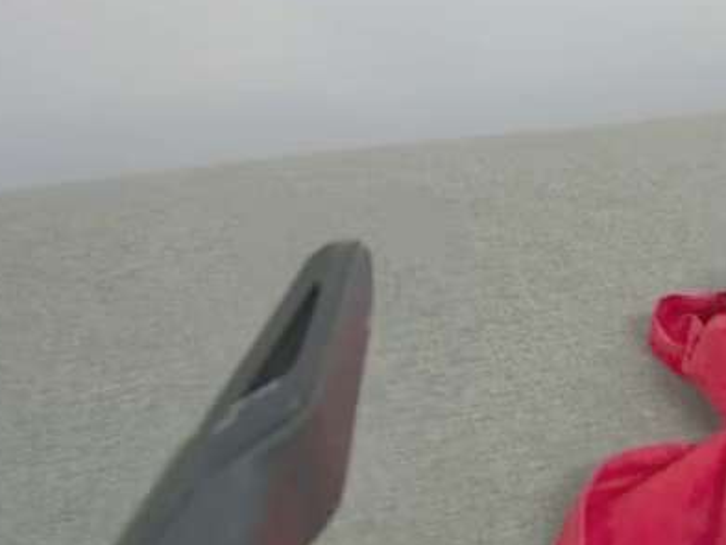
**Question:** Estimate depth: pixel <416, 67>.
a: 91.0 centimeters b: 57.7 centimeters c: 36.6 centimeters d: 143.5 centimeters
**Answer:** b

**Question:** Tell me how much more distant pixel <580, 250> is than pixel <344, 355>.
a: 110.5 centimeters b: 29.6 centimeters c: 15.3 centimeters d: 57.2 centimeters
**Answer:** b

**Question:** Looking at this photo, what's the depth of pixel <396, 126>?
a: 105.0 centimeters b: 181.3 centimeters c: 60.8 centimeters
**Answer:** c

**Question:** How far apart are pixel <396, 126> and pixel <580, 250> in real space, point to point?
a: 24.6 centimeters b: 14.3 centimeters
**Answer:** a

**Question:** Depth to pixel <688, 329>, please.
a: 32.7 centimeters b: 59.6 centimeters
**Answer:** a

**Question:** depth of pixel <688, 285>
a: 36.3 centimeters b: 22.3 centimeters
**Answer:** a

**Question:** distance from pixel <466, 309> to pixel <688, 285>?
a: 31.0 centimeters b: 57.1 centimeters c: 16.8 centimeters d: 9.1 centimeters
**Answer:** d

